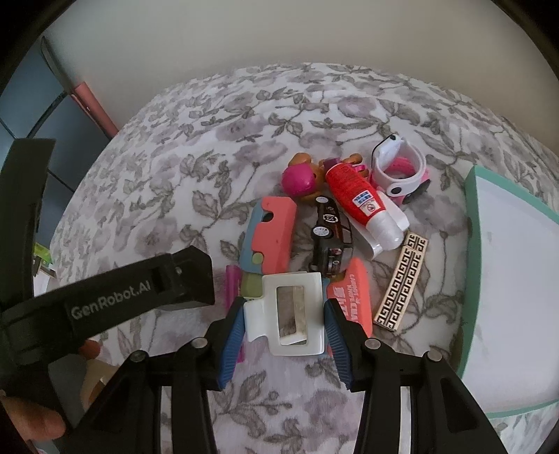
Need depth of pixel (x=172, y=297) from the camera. ~0.078 metres.
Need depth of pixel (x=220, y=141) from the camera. ~0.264 metres.
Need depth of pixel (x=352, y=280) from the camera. ~0.144 metres.
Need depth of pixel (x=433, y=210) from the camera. ~0.169 metres.
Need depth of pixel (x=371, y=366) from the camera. ~0.065 metres.
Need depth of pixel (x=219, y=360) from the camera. ~0.067 metres.
